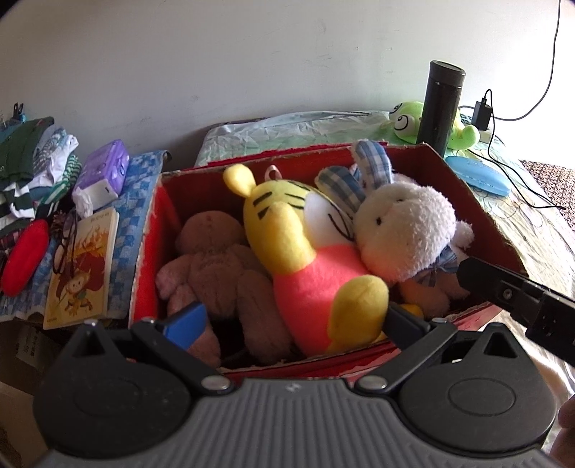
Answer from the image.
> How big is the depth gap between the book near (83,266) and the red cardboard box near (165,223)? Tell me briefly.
Just about 8.5 centimetres.
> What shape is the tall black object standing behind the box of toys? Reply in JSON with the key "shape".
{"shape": "cylinder"}
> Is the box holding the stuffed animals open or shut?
Open at the top
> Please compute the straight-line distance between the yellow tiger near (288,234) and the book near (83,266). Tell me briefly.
approx 35.4 centimetres
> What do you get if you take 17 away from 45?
28
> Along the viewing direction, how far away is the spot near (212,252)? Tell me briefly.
It's 20.8 centimetres away.
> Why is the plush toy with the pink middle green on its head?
Its head is yellow, not green.
